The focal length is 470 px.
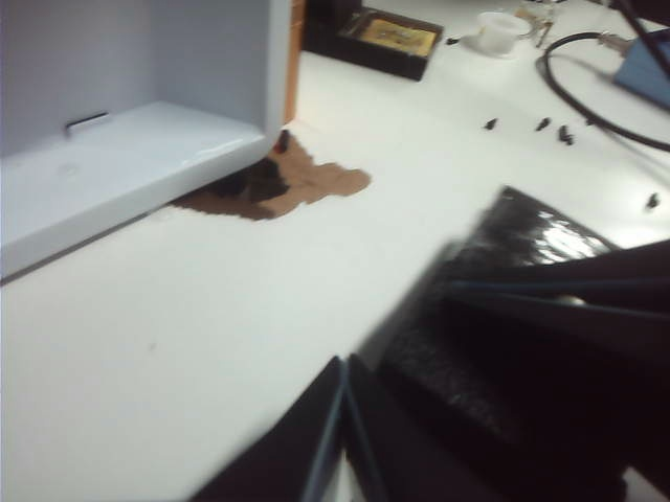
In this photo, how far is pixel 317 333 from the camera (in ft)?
0.595

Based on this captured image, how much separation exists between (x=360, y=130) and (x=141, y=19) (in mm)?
129

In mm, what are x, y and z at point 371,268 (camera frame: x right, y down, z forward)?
(12, 7, 209)

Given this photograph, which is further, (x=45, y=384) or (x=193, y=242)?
(x=193, y=242)

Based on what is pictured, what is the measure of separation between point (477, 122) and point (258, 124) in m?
0.155

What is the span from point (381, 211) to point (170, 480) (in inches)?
5.81

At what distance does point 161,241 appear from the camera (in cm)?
20.3

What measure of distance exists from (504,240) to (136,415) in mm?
133

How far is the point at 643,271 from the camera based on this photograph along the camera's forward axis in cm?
10.7

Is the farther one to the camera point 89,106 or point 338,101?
point 338,101

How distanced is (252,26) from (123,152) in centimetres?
8.0

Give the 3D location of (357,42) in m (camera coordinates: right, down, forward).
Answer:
(0.010, -0.153, 0.346)

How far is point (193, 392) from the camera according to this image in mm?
159

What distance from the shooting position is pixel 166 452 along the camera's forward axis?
145 mm

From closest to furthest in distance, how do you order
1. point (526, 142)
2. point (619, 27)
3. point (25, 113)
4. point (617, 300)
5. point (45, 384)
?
1. point (617, 300)
2. point (45, 384)
3. point (25, 113)
4. point (526, 142)
5. point (619, 27)

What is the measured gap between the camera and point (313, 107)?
0.299 m

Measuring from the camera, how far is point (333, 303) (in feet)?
0.631

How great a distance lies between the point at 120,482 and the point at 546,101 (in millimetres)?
349

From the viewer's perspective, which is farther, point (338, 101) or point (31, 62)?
point (338, 101)

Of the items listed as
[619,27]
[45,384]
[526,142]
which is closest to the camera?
[45,384]

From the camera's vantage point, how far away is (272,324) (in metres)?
0.181

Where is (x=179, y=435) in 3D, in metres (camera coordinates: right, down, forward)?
(-0.051, 0.057, 0.149)

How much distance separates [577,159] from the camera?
29.9cm
